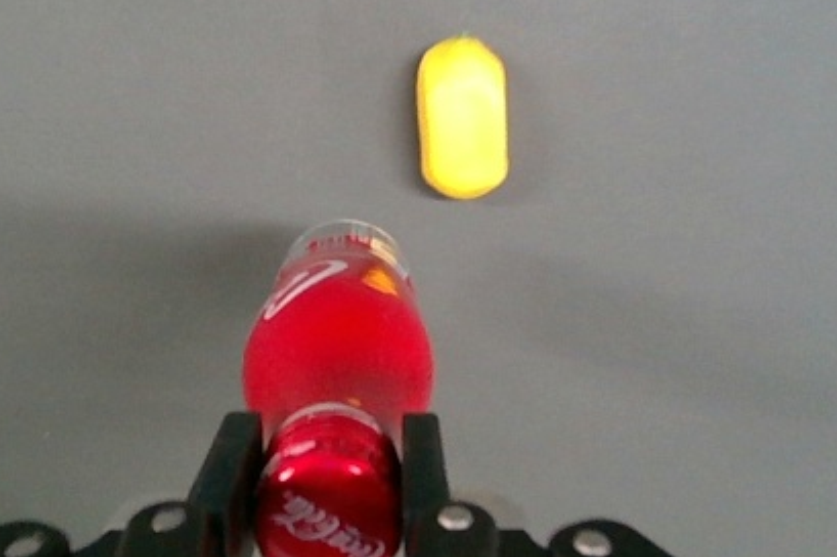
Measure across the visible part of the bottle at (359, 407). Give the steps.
True size: about 4.2 cm
Edge pixels: (250, 407), (426, 407)
Size in pixels = 426 - 250 = 176 px
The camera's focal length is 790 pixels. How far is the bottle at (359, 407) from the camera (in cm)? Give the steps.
Distance from the camera = focal length * true size / size in pixels = 790 * 4.2 / 176 = 18.9 cm
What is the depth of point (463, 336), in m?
0.463
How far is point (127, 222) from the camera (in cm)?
44.4
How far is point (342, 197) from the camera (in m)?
0.444
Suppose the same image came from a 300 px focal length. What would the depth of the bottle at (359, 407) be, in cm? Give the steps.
Distance from the camera = focal length * true size / size in pixels = 300 * 4.2 / 176 = 7.2 cm
